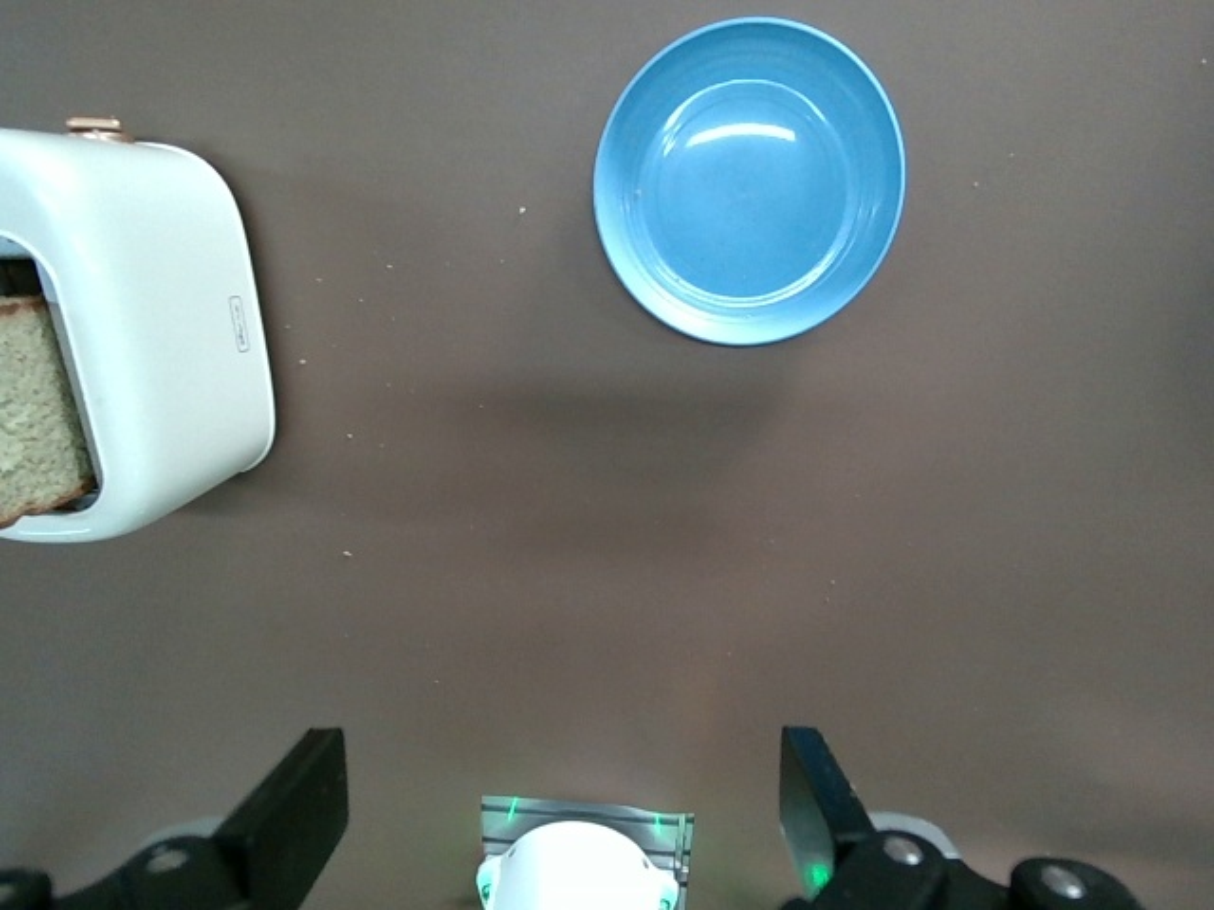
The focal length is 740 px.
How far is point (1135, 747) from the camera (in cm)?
61.9
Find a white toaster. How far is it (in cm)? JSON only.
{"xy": [128, 226], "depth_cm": 39.8}
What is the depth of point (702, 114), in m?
0.474
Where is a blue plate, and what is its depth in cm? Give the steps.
Location: (752, 162)
Opposite edges: (594, 182), (903, 182)
Span in the image = 903 - 594 = 309 px
True span ≈ 19.7 cm
Distance from the camera = focal length * true span / span in the image = 740 * 19.7 / 309 = 47.2 cm
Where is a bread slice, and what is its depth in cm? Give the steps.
Location: (44, 454)
Opposite edges: (47, 311), (47, 510)
Span in the image = 510 - 311 = 199 px
True span ≈ 10.7 cm
Distance from the camera = focal length * true span / span in the image = 740 * 10.7 / 199 = 39.8 cm
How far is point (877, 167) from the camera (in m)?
0.467
